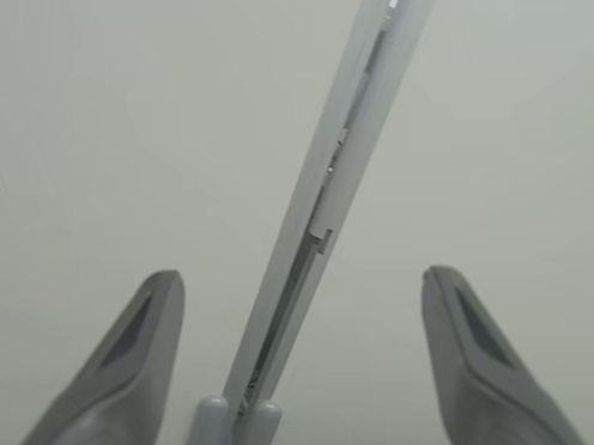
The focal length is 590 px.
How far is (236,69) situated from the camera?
2.067 ft

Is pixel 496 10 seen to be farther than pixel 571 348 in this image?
No

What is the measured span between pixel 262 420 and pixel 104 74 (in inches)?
19.52

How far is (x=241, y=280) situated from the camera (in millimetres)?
736

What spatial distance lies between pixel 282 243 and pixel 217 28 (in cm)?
26.7

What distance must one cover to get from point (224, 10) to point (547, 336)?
0.636m

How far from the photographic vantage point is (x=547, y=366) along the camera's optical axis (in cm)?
88.2

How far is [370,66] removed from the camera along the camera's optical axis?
0.677 metres

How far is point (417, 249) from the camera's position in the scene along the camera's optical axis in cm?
76.4

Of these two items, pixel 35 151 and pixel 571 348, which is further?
pixel 571 348

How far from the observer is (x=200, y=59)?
2.025 ft

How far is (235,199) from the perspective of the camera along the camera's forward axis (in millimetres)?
691

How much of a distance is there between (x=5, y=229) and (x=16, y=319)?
0.383 ft

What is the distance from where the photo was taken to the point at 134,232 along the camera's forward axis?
0.680 meters

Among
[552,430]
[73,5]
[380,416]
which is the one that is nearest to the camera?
[552,430]

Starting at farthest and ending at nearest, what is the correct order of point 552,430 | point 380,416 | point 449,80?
point 380,416, point 449,80, point 552,430

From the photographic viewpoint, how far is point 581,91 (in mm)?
709

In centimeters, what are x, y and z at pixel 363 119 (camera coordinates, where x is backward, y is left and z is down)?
(-69.3, -7.7, -12.3)

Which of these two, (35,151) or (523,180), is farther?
(523,180)

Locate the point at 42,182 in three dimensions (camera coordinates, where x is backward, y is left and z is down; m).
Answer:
(-0.633, 0.276, -0.044)

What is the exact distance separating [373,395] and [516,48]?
1.646 feet

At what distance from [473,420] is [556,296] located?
0.822m

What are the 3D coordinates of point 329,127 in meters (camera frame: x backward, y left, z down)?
(-0.685, -0.037, -0.112)
